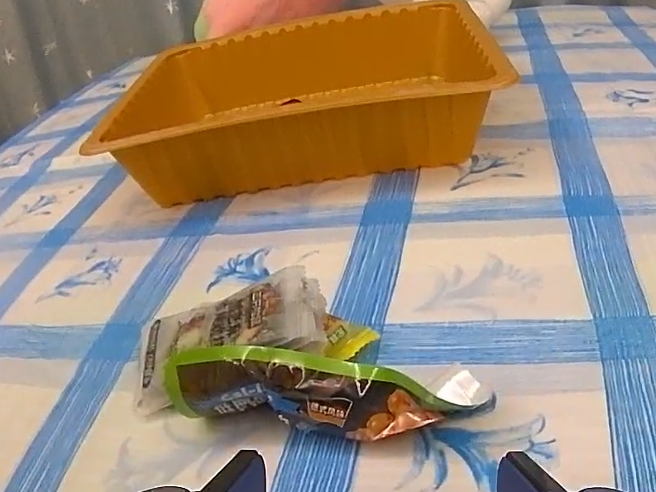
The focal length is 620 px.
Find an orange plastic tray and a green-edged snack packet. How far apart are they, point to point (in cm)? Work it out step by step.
Orange plastic tray: at (413, 110), depth ≈ 34.9 cm
Green-edged snack packet: at (357, 402), depth ≈ 20.7 cm
Difference across the image ≈ 15.1 cm
Depth difference = 34.9 - 20.7 = 14.2 cm
Straight-line distance = sqrt(difference across the image^2 + depth difference^2) = sqrt(15.1^2 + 14.2^2) = 20.7 cm
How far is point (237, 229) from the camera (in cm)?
36.0
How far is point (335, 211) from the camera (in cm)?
35.8
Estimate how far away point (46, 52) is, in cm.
90.0
